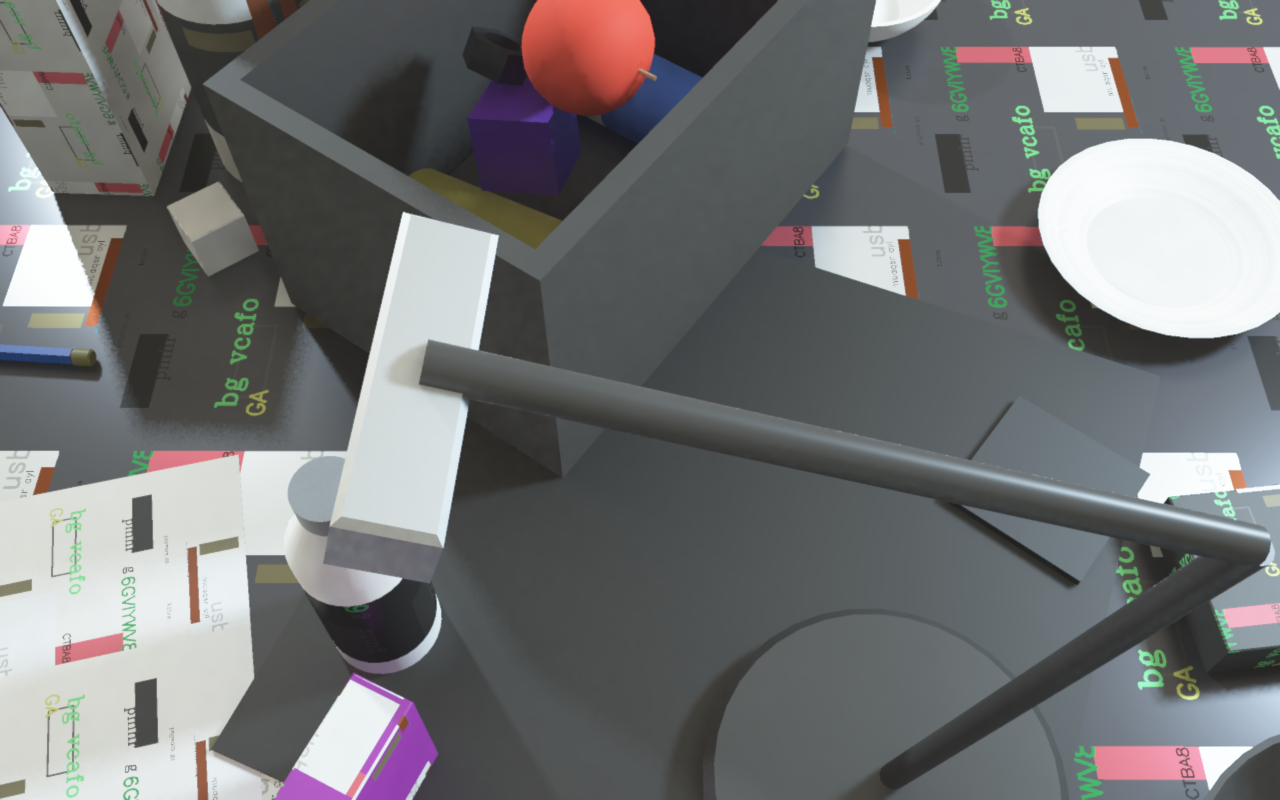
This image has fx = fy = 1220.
In this picture, how far from the camera is the point at (997, 435)? -> 66 cm.
Give me the range from the camera to the plate near (1165, 237). -> 74 cm.
So how far away from us is the nut near (495, 56) in this picture? -> 64 cm.
What depth would a depth sensor at the camera report for the point at (994, 726)? -> 46 cm.
